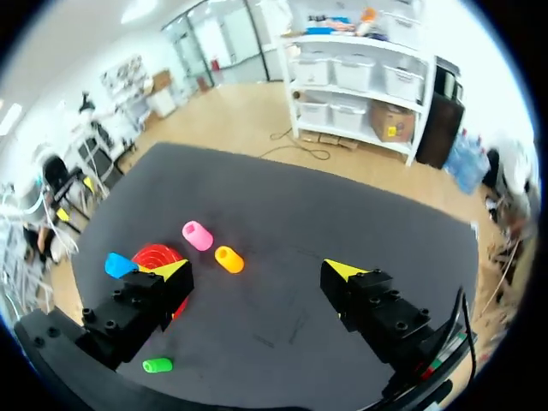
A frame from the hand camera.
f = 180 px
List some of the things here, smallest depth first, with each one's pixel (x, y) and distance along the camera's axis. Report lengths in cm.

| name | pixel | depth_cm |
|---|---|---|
| orange cylinder | [225, 256] | 26.7 |
| pink cylinder | [193, 231] | 30.6 |
| red round plate | [152, 256] | 31.4 |
| white plastic bin | [354, 72] | 84.5 |
| white shelf | [373, 94] | 90.6 |
| white plastic bin | [310, 68] | 98.8 |
| cardboard box | [390, 122] | 100.4 |
| white plastic bin | [346, 116] | 121.1 |
| white shelf | [367, 134] | 123.4 |
| cardboard box | [351, 144] | 134.9 |
| white plastic bin | [311, 113] | 136.3 |
| cardboard box | [330, 139] | 144.6 |
| cardboard box | [308, 136] | 155.3 |
| cardboard box | [162, 80] | 274.4 |
| cardboard box | [153, 118] | 317.4 |

